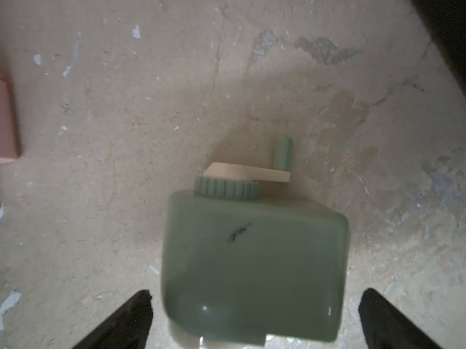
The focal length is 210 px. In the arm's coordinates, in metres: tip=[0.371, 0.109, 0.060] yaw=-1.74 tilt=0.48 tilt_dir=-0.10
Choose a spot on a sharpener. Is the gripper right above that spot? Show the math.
Sharpener: at (254, 254)
Spot straight below the gripper: (255, 302)
Offset right in the image ≈ -0.001 m
Offset up in the image ≈ 0.023 m
Image right, in the arm's axes = (cos(yaw), sin(yaw)) = (cos(-1.74), sin(-1.74)) = (-0.168, -0.986)
Image up, in the arm's axes = (-sin(yaw), cos(yaw)) = (0.986, -0.168)
Move = offset right × image right + offset up × image up = -0.001 × (-0.168, -0.986) + 0.023 × (0.986, -0.168) = (0.023, -0.003) m
New position = tip + move = (0.371, 0.109) + (0.023, -0.003) = (0.394, 0.106) m
Distance to move = √(0.023² + (-0.003)²) = 0.023 m
Lined up (within 0.02 m)? 0.023 ≥ 0.02, so no
